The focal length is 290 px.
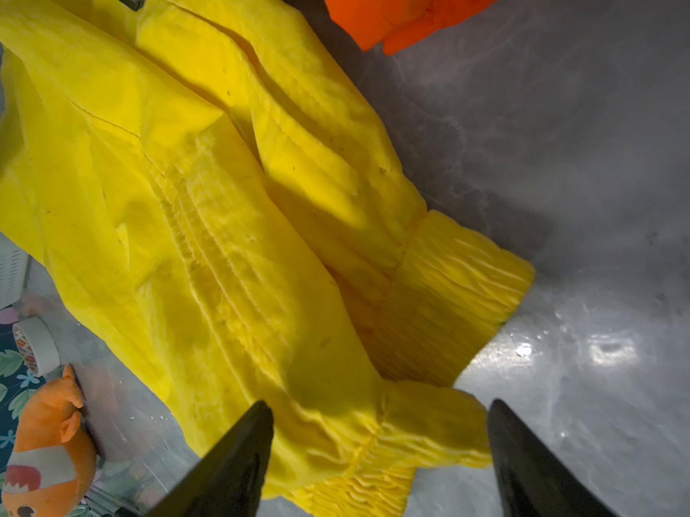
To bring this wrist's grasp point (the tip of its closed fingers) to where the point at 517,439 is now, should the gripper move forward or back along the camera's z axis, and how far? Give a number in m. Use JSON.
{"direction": "back", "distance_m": 0.023}

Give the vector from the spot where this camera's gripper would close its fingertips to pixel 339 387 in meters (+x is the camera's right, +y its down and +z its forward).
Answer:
(-0.011, -0.007, 0.004)

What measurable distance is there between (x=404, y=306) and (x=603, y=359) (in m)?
0.086

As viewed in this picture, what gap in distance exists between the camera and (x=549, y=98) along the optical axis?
100mm

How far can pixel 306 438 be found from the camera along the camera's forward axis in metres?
0.100

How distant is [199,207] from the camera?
148 millimetres

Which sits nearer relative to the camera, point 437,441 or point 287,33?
point 437,441

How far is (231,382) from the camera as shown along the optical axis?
134 mm

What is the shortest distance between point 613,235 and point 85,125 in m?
0.345

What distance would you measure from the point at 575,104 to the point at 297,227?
117mm

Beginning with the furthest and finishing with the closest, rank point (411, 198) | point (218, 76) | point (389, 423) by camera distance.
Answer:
1. point (218, 76)
2. point (411, 198)
3. point (389, 423)

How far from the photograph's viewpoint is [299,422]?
0.102m

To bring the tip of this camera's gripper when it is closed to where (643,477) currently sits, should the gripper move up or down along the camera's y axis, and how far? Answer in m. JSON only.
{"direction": "down", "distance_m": 0.041}

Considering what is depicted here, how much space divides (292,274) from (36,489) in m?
0.649

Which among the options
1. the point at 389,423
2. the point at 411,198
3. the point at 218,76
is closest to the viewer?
the point at 389,423

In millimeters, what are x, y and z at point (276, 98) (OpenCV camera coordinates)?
(-28, -64, 126)

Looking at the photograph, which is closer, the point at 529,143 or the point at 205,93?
the point at 529,143

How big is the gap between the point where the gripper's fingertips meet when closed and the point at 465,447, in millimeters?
35

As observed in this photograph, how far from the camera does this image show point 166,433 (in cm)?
38.0

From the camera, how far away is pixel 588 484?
12.7cm

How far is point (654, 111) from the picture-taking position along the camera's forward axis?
0.279 feet

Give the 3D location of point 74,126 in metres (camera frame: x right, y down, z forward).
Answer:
(-0.216, -0.101, 0.257)

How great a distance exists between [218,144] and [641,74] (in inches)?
7.12

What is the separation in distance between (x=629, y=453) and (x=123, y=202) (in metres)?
0.332

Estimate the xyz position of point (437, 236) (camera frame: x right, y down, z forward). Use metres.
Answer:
(0.037, -0.008, 0.111)

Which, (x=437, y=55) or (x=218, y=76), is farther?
(x=218, y=76)

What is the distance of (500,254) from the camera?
0.344ft
